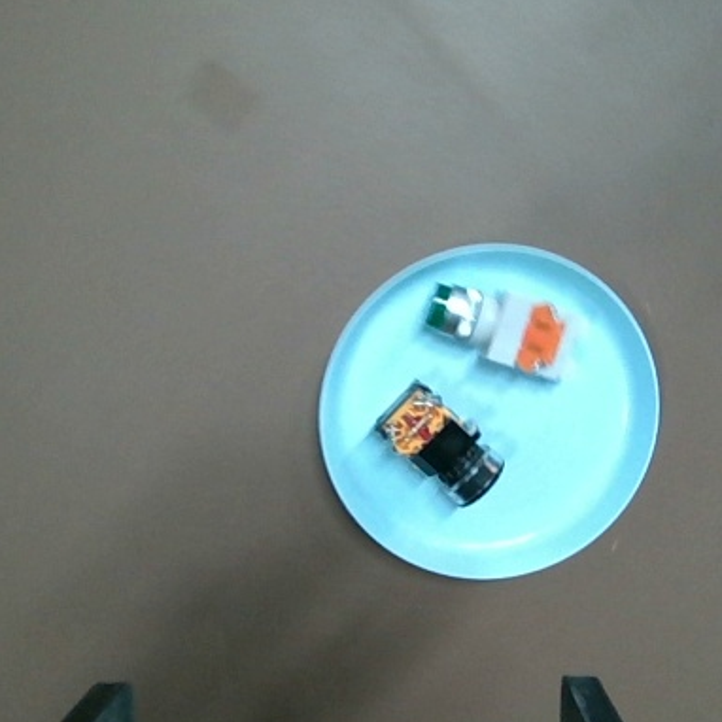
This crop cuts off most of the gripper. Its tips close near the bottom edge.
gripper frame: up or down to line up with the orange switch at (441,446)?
Up
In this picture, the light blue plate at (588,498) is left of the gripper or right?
Right
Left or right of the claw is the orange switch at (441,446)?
Right
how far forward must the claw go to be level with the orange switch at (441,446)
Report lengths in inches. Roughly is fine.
9 in
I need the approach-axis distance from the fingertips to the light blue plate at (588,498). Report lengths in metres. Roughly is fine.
0.25 m
